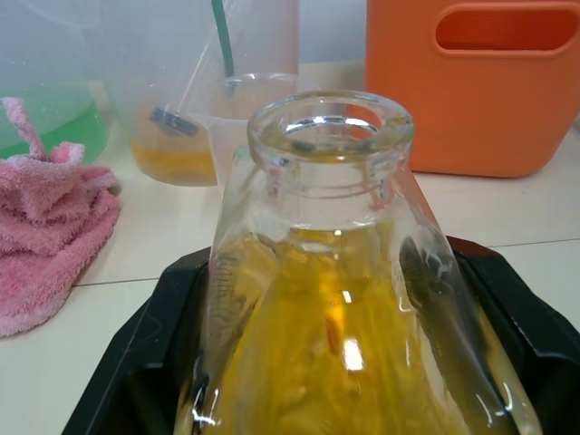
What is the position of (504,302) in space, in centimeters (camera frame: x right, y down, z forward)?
(3.9, 1.5, 6.3)

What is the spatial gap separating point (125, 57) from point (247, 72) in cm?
8.7

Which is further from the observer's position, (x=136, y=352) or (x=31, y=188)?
(x=31, y=188)

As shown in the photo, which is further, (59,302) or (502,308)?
(59,302)

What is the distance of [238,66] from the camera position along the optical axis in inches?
10.76

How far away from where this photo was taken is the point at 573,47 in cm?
20.7

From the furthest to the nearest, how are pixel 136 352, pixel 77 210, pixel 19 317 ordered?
pixel 77 210
pixel 19 317
pixel 136 352

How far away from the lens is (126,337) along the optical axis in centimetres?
6.1

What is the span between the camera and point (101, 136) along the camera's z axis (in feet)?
1.094

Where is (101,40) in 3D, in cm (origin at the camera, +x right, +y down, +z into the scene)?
(-12.5, -12.0, 23.9)

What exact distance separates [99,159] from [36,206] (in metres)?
0.133

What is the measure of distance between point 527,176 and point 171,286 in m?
0.321

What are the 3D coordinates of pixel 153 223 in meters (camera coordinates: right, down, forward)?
(-0.100, 0.004, 0.268)

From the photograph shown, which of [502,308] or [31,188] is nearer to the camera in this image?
[502,308]

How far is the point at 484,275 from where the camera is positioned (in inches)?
2.69

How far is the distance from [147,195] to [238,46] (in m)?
0.139

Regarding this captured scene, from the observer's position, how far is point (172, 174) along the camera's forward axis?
299 mm

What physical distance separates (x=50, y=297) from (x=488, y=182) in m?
0.320

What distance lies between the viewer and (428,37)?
224 millimetres

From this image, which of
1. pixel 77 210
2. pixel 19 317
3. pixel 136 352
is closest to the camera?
pixel 136 352

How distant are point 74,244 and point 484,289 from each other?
9.45 inches

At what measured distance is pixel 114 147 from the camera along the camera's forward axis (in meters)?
0.355

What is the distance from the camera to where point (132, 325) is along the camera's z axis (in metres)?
0.062
